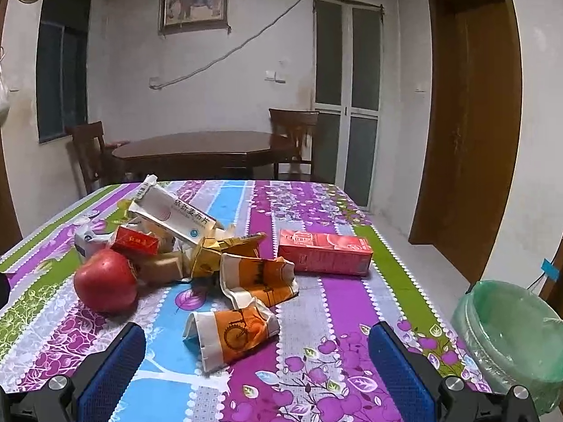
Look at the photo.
Of the red rectangular box and the crushed yellow carton, the one sitting further away is the red rectangular box.
Tip to tip, the red rectangular box measures about 0.132 metres.
The distance from the camera to the crumpled orange paper cup comes out to 0.337 metres.
